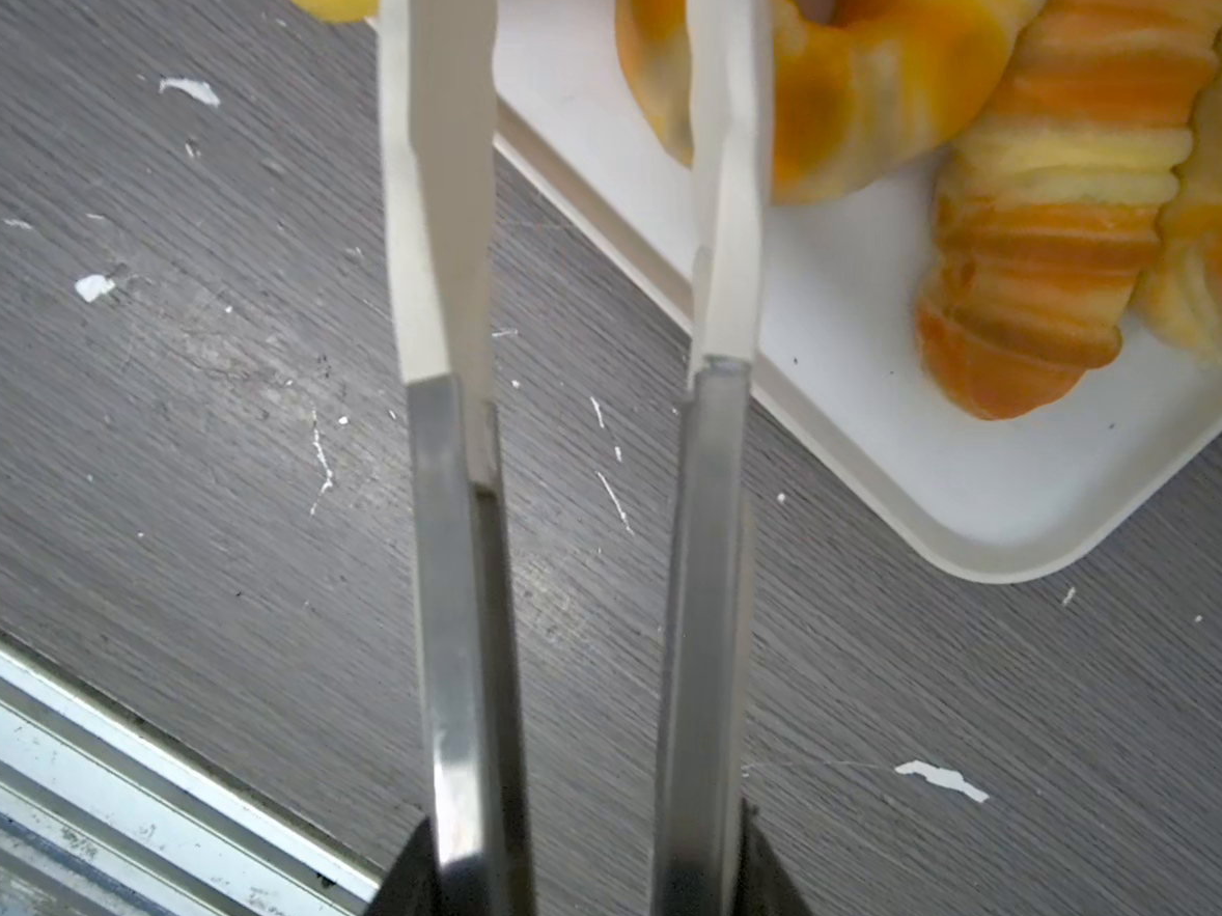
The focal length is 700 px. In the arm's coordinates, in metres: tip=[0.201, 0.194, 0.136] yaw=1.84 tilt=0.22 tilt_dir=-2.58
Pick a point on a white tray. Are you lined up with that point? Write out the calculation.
White tray: pixel (1002, 500)
Spot straight below the gripper: (607, 518)
Gap right in the image ≈ 0.118 m
Gap up in the image ≈ 0.008 m
Image right, in the arm's axes = (cos(yaw), sin(yaw)) = (cos(1.84), sin(1.84)) = (-0.266, 0.964)
Image up, in the arm's axes = (-sin(yaw), cos(yaw)) = (-0.964, -0.266)
Move = gap right × image right + gap up × image up = 0.118 × (-0.266, 0.964) + 0.008 × (-0.964, -0.266) = (-0.039, 0.112) m
New position = tip + move = (0.201, 0.194) + (-0.039, 0.112) = (0.162, 0.306) m
Distance to move = √((-0.039)² + 0.112²) = 0.119 m
Lined up (within 0.02 m)? 0.119 ≥ 0.02, so no
